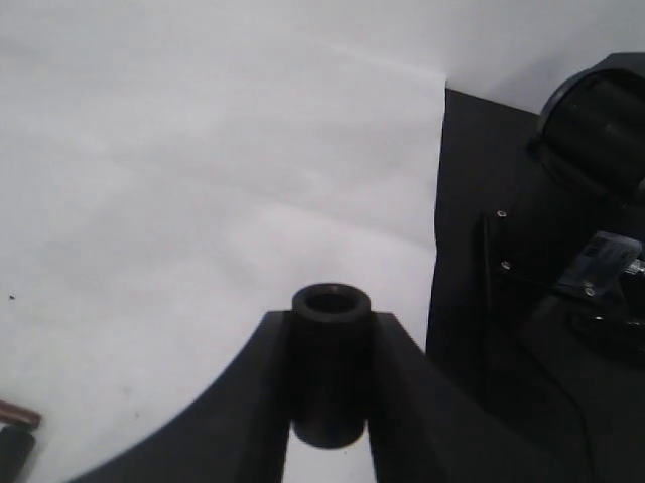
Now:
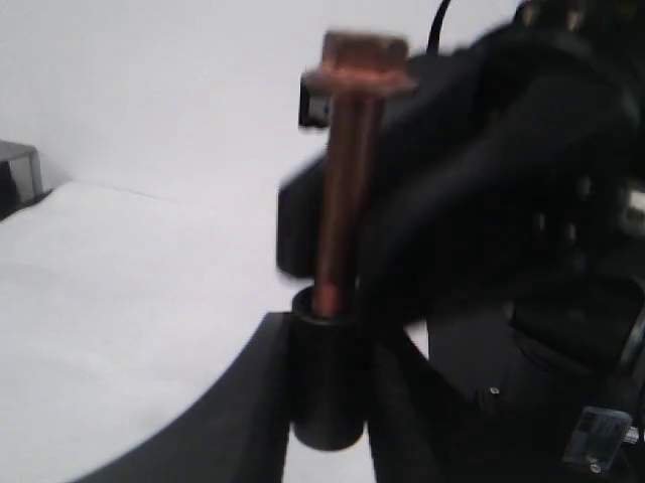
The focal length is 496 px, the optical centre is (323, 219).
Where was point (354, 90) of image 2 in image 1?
moved
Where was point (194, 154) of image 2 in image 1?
out of view
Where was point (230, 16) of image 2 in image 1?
out of view
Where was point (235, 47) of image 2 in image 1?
out of view
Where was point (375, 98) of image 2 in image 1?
moved
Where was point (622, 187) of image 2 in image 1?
moved
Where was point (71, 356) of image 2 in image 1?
[64, 158]
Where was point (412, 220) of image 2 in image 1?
moved
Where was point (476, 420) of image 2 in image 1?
on the gripper
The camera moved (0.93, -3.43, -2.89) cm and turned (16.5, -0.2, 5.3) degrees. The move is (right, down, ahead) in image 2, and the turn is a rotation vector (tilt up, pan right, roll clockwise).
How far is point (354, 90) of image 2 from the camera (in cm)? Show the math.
Same point in image 1: it moved, so can't triangulate
Estimated depth ≈ 8.0 cm
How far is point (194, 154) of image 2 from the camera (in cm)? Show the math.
Same point in image 1: out of view, so can't triangulate
Estimated depth ≈ 73.3 cm
